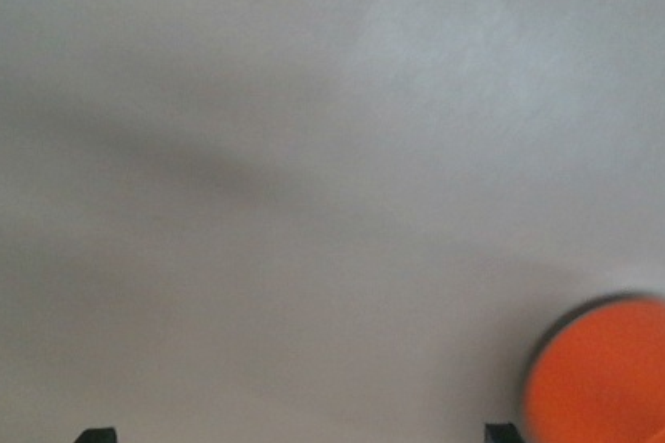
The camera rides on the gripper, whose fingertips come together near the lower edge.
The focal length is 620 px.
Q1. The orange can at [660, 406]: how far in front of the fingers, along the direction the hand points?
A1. Approximately 21.7cm

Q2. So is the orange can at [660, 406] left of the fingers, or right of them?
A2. Right

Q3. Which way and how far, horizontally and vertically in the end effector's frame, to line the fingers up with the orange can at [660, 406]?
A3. Right by 21.5cm, then down by 9.3cm

